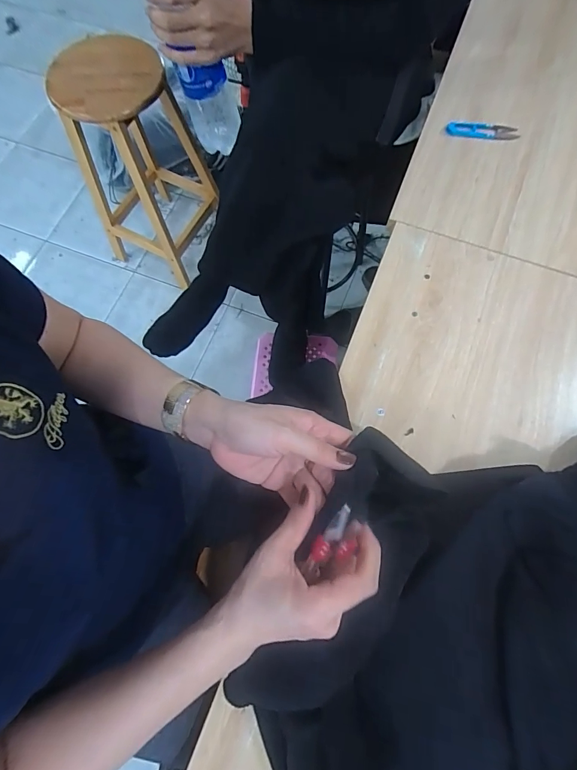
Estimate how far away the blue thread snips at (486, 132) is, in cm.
65.9
